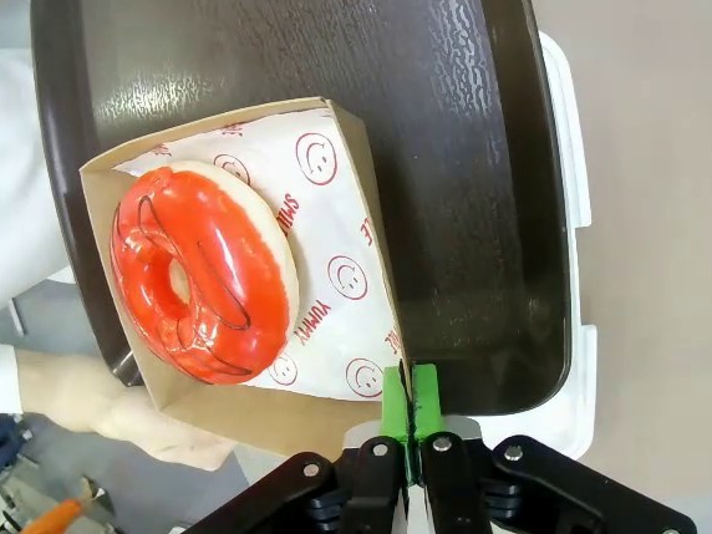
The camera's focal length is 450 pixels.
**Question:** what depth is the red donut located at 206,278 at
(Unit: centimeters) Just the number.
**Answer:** 14.8

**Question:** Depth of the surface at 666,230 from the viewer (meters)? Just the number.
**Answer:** 0.357

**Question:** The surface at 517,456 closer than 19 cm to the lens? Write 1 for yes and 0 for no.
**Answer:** 1

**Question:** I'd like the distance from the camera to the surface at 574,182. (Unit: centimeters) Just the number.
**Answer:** 34.9

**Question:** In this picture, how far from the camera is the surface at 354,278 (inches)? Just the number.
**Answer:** 6.3

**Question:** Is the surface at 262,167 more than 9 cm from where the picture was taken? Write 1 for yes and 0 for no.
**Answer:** 1

